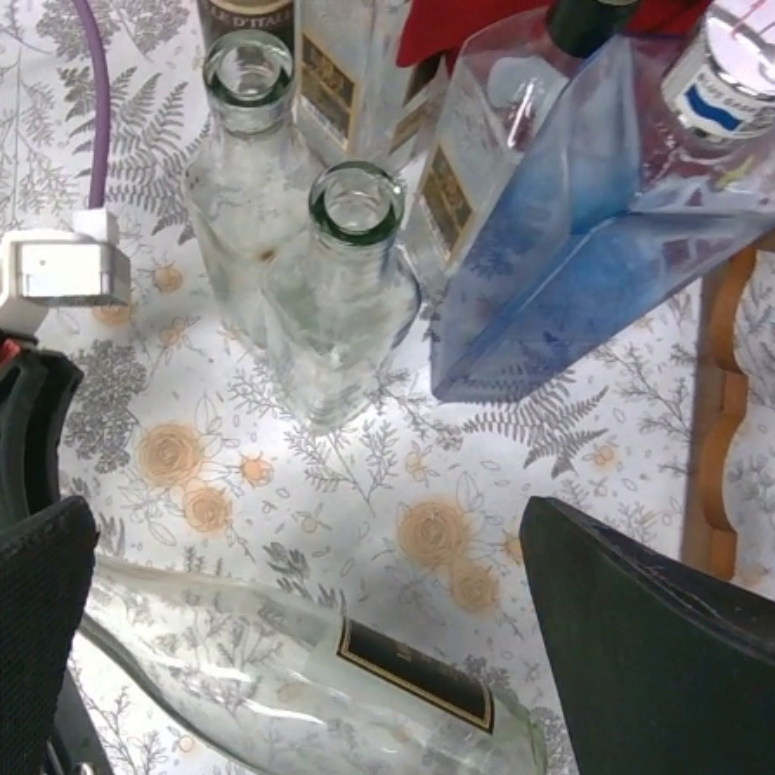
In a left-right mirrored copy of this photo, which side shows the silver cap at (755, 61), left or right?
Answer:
left
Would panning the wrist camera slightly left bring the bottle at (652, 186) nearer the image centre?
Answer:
no
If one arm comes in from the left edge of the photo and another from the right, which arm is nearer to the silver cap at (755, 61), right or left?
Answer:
right
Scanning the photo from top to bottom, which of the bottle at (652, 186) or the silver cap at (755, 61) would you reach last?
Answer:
the bottle
